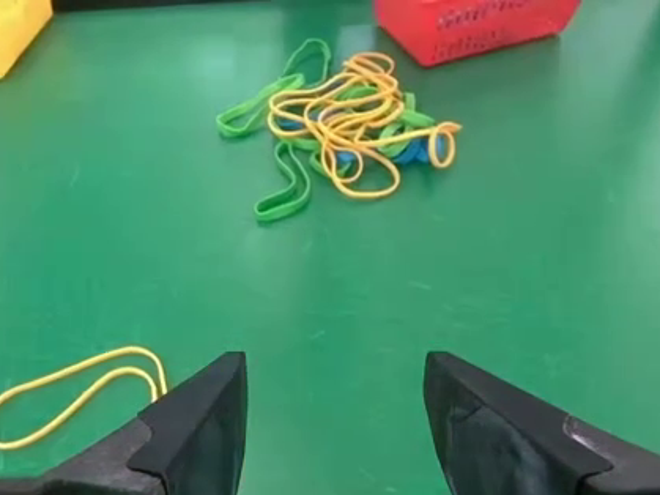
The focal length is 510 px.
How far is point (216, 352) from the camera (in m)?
0.248
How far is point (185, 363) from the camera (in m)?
0.246
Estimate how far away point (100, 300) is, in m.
0.276
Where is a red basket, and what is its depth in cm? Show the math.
Location: (446, 30)
Endpoints: (388, 33), (558, 33)
Size in pixels = 558 - 388 = 170 px
Physical size ≈ 13.2 cm
Distance = focal length * physical size / size in pixels = 510 * 13.2 / 170 = 39.6 cm
